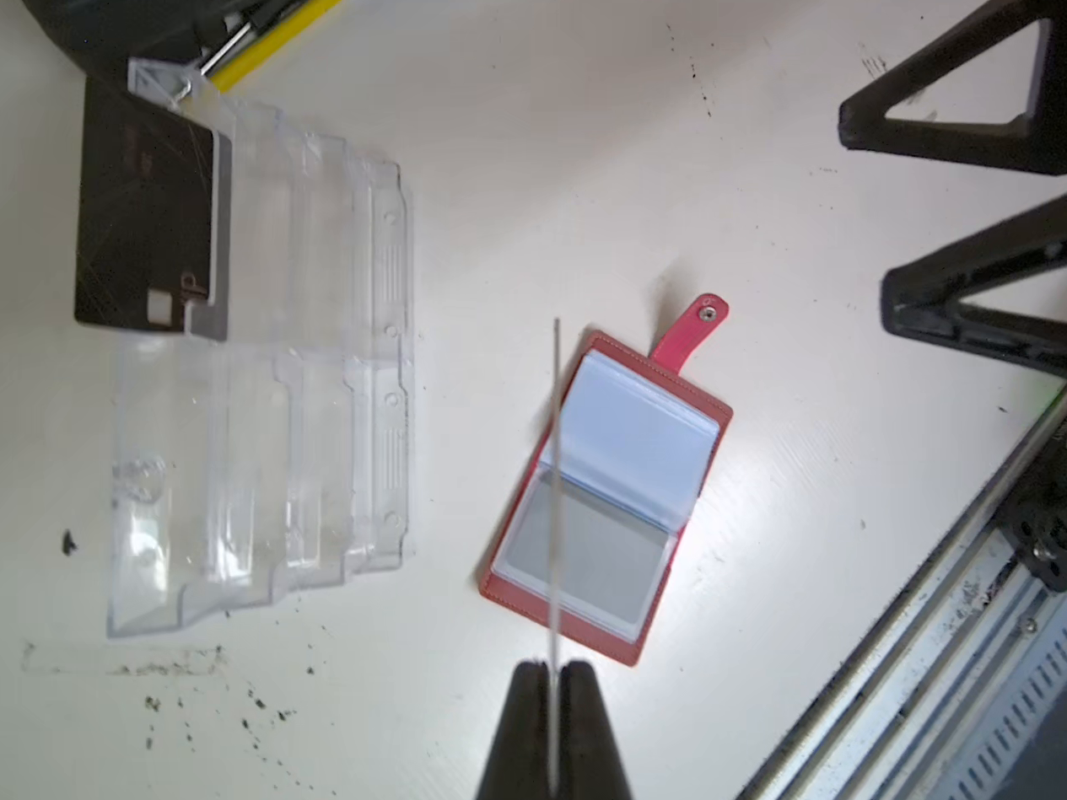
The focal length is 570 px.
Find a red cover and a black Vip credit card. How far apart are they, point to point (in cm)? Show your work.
Red cover: pixel (706, 312), depth: about 33.5 cm
Black Vip credit card: pixel (155, 164), depth: about 22.3 cm
Difference in the image plane: about 25.1 cm
Depth difference = 33.5 - 22.3 = 11.2 cm
Total distance = sqrt(difference in the image plane^2 + depth difference^2) = sqrt(25.1^2 + 11.2^2) = 27.5 cm
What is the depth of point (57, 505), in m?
0.277
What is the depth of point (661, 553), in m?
0.334
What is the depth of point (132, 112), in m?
0.216
